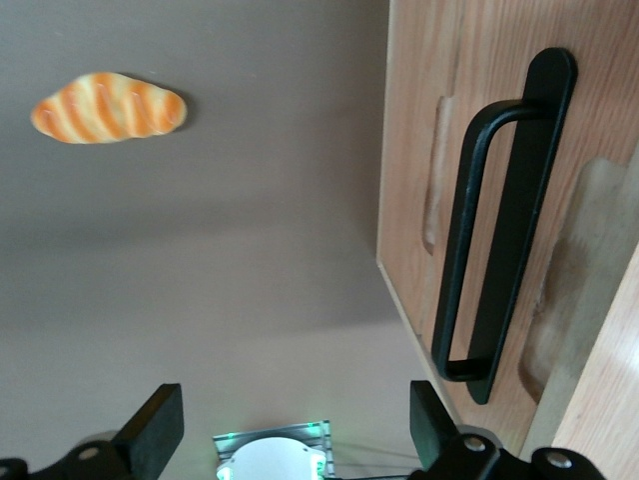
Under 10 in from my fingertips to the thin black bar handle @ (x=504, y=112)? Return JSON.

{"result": true}

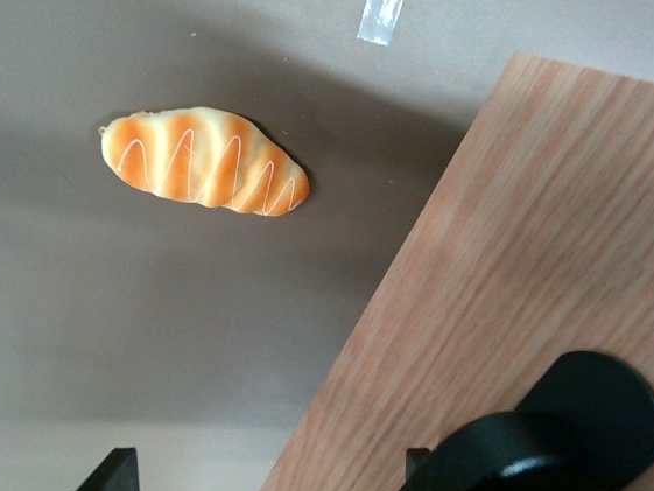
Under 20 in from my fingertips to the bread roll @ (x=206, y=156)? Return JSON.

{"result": true}

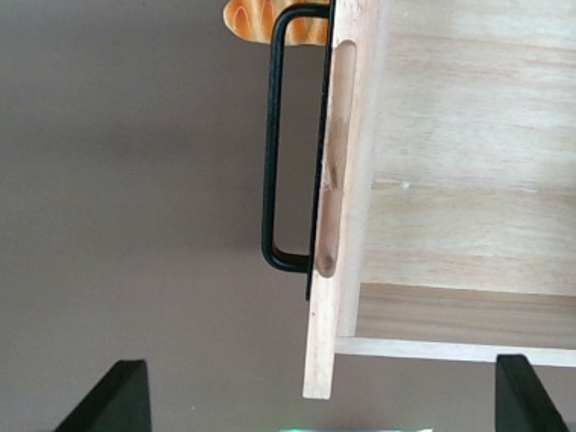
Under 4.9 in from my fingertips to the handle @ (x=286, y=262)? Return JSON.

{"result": false}

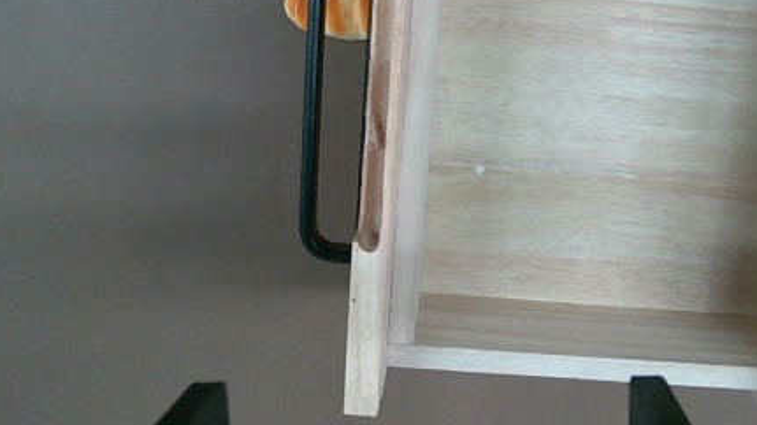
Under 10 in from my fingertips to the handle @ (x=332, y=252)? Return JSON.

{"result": true}

